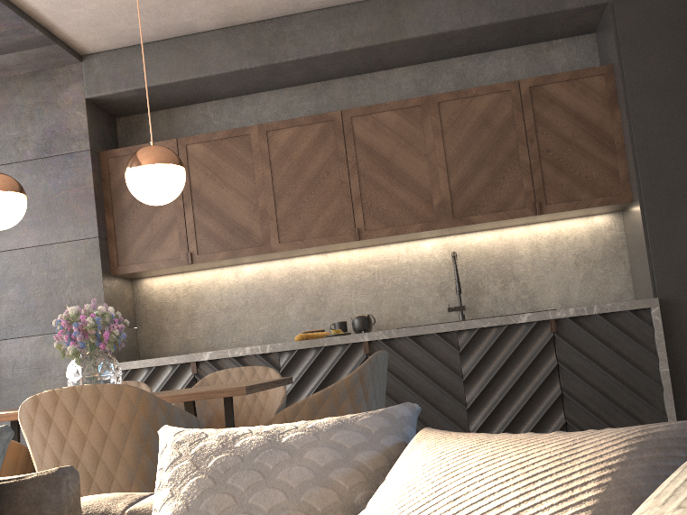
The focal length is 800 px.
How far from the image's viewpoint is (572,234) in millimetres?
5307

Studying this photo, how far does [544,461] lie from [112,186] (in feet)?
15.8

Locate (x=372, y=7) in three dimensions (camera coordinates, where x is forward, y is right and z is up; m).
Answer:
(5.15, 0.18, 1.58)

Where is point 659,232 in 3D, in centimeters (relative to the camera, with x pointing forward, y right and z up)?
(474, 184, 14)

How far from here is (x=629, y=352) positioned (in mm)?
4644

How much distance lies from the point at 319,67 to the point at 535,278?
2.00m

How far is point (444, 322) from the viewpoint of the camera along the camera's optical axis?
536 centimetres

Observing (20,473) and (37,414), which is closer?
(37,414)

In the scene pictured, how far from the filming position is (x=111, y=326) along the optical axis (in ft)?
10.2

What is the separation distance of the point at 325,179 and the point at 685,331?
2.35 m

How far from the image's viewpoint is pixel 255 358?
494 centimetres

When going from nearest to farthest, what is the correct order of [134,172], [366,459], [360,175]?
[366,459] → [134,172] → [360,175]

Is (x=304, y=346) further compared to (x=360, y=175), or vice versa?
(x=360, y=175)

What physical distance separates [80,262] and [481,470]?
4.61 metres

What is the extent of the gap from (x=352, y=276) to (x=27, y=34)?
2570 millimetres

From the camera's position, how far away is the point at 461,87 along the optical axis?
5.51 meters

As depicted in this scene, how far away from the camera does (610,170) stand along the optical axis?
16.3 feet

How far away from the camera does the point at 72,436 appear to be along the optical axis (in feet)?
7.38

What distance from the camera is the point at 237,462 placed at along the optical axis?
1.36 m

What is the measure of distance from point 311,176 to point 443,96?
98 centimetres

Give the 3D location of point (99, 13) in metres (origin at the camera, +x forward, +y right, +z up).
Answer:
(4.84, -1.48, 1.48)

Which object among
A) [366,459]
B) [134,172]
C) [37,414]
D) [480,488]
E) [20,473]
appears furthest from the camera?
[134,172]
